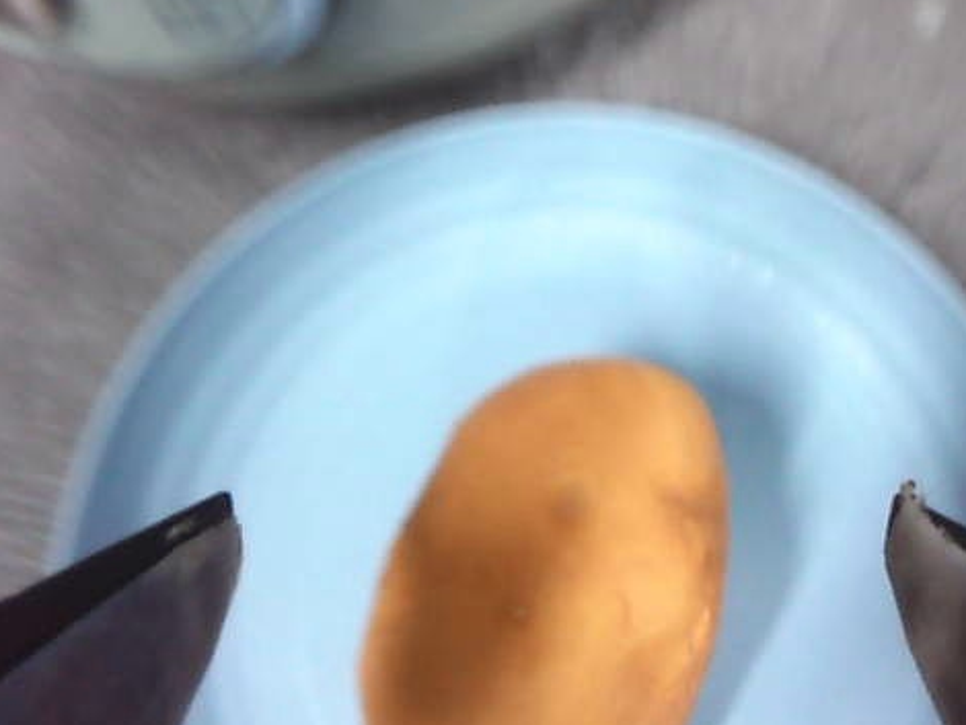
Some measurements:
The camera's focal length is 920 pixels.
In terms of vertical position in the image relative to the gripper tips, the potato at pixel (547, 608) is further down.
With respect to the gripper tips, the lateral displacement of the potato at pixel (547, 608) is 0.3 cm left.
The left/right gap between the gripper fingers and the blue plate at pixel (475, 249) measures 2.1 cm left.
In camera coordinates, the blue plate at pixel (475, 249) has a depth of 21.6 cm.
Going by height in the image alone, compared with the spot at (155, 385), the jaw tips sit lower.
